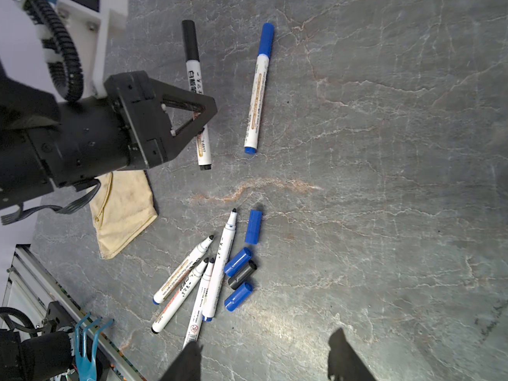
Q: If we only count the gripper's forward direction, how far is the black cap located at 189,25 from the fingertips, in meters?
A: 0.250 m
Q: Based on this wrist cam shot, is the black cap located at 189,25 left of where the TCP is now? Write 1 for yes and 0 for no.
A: 1
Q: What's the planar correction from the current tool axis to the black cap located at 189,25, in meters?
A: 0.075 m to the left / 0.122 m up
